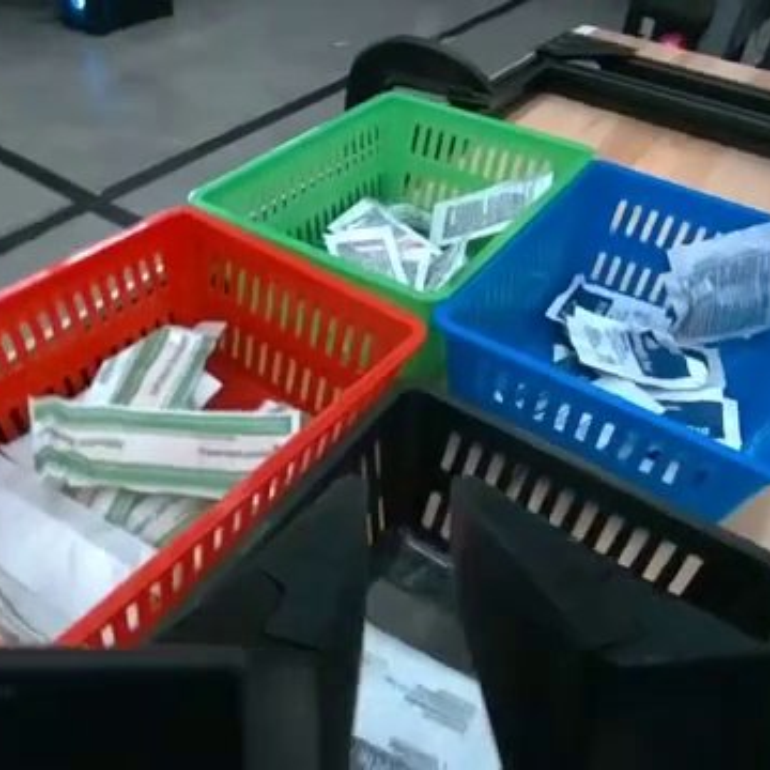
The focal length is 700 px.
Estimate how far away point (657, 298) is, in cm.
31.7
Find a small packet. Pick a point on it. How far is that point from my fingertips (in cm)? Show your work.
Where the fingertips would meet: pixel (413, 512), depth ≈ 11.0 cm
Small packet: pixel (627, 351), depth ≈ 28.2 cm
Forward = object depth − fingertip depth = 28.2 − 11.0 = 17.2 cm
Right of the fingertips ≈ 10.3 cm
Down from the fingertips ≈ -3.5 cm
Distance = √(forward² + right² + down²) = √(17.2² + 10.3² + (-3.5)²) = 20.4 cm
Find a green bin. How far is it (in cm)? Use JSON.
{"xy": [413, 150], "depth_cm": 35.9}
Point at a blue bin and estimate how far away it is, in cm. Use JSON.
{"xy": [604, 232], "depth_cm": 31.7}
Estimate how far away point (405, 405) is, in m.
0.198
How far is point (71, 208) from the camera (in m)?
1.921
